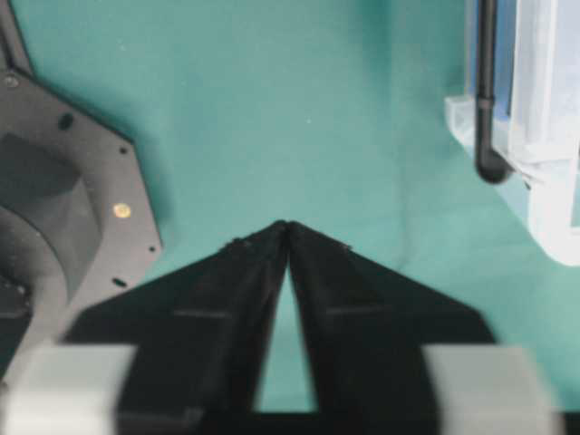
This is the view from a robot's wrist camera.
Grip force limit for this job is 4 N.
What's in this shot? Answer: Blurry dark gripper fingers over a green surface, with a dark angular plate carrying a round part on the left and a clear and white plastic item with a black rod at the upper right.
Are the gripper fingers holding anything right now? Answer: No, there's nothing between the fingertips.
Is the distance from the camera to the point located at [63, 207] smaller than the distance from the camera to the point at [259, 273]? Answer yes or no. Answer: No
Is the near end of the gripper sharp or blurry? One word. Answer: Blurry
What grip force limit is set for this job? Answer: The grip force limit is 4 N.
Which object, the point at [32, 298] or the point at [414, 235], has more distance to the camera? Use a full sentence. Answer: When the point at [32, 298] and the point at [414, 235] are compared by camera distance, the farther is the point at [414, 235].
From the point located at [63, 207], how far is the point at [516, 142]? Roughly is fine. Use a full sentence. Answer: Measured point to point, the point located at [63, 207] and the point at [516, 142] are 290 mm apart.
